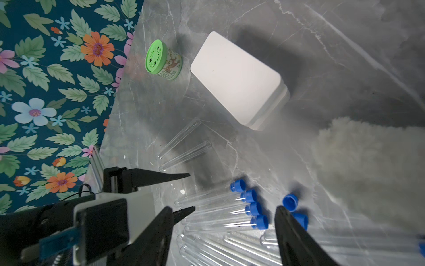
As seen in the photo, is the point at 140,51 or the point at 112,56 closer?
the point at 140,51

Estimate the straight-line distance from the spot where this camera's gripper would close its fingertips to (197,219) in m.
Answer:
0.20

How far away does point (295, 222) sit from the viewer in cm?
7.9

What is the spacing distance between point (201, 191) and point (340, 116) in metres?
0.23

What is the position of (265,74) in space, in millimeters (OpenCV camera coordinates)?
(52, -58, 166)

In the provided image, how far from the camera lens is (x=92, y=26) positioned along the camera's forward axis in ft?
1.62

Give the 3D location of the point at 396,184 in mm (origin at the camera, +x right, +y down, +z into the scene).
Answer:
(160, 47, 135)

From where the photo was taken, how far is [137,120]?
44.0 cm

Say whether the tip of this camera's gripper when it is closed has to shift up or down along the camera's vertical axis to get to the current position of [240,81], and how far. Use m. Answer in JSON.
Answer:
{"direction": "up", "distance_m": 0.106}

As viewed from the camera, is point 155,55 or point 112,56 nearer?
point 155,55

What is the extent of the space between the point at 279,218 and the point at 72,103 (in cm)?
73.7

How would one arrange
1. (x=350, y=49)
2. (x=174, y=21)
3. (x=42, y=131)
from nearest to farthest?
(x=350, y=49), (x=174, y=21), (x=42, y=131)

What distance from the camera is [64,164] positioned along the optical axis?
23.40 inches

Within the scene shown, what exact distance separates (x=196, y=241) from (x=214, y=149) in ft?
0.50

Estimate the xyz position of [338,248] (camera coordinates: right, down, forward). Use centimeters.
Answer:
(12.1, 11.2, 15.1)

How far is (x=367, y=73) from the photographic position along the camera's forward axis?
15.6 centimetres

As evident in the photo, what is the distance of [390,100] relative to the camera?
5.66 inches

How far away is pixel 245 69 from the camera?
18.0 centimetres

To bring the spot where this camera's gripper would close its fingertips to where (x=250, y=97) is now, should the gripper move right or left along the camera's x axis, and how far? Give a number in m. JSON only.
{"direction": "right", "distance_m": 0.035}

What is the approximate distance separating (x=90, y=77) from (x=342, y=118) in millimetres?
732

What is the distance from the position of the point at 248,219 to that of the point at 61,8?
2.352 feet

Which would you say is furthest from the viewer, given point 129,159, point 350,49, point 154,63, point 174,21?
point 129,159

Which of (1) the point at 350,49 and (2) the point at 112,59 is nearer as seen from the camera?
(1) the point at 350,49

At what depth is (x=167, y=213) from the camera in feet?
0.31

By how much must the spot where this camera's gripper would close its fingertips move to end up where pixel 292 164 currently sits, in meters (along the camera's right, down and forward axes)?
(0.090, -0.010, 0.090)

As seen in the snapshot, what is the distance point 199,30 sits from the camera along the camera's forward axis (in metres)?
0.32

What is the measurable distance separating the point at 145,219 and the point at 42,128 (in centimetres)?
63.5
